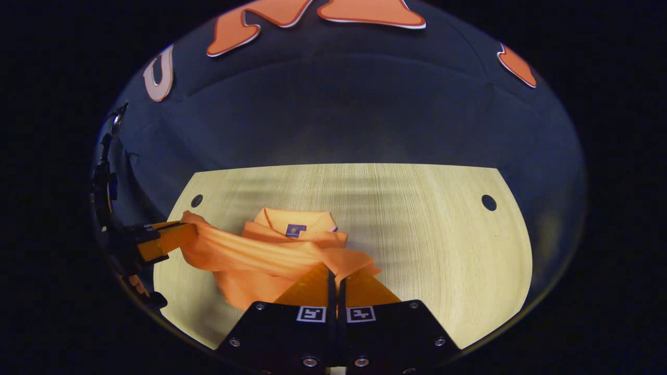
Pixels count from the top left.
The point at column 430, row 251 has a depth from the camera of twenty-five centimetres.
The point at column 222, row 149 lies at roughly thirty-six centimetres from the camera.
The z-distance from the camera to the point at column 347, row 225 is thirty-one centimetres.
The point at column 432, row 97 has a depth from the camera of twenty-four centimetres.
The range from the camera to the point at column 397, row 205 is thirty-two centimetres.
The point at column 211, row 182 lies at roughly forty-four centimetres from the camera.
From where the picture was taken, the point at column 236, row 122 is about thirty centimetres away.
